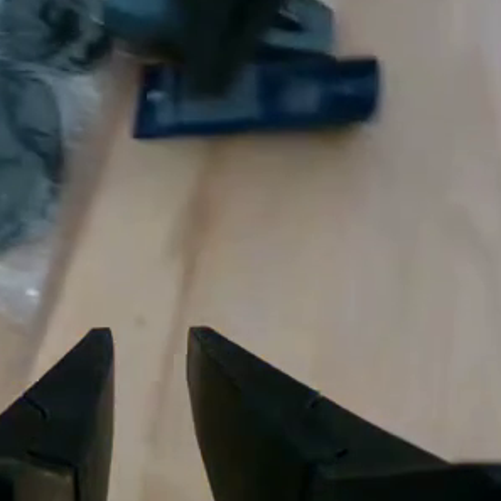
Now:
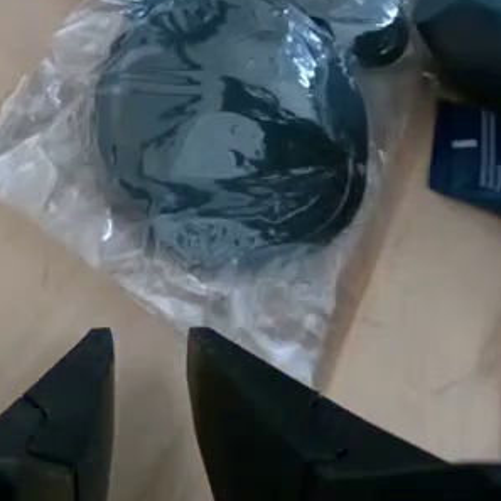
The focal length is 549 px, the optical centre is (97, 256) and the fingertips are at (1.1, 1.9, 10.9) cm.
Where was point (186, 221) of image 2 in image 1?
out of view
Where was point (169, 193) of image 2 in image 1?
out of view
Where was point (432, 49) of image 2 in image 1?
[126, 40]
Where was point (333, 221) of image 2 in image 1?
[50, 191]
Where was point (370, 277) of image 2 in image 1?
[86, 219]
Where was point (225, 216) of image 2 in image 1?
out of view
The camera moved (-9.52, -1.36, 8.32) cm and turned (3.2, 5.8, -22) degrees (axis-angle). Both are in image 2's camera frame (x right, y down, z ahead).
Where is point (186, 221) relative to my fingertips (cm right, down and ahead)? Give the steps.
Match in image 1: out of view, so can't triangulate
Estimated depth ≈ 12.8 cm
Right of the camera = (x − centre x) × depth / focal length = (186 − 97) × 12.8 / 549 = 2.1 cm
Down from the camera = (y − centre y) × depth / focal length = (221 − 256) × 12.8 / 549 = -0.8 cm
Offset = (right, down, depth) − fingertips = (2.1, -0.8, 12.8) − (1.1, 1.9, 10.9) = (1.0, -2.7, 1.9) cm
If I closed now, would that point be between the fingertips? no
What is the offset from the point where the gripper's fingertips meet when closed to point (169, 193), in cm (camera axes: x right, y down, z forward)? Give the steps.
Match in image 1: out of view, so can't triangulate
Estimated depth ≈ 12.8 cm
Right of the camera = (x − centre x) × depth / focal length = (169 − 97) × 12.8 / 549 = 1.7 cm
Down from the camera = (y − centre y) × depth / focal length = (193 − 256) × 12.8 / 549 = -1.5 cm
Offset = (right, down, depth) − fingertips = (1.7, -1.5, 12.8) − (1.1, 1.9, 10.9) = (0.6, -3.4, 1.9) cm
If I closed now, would that point be between the fingertips? no
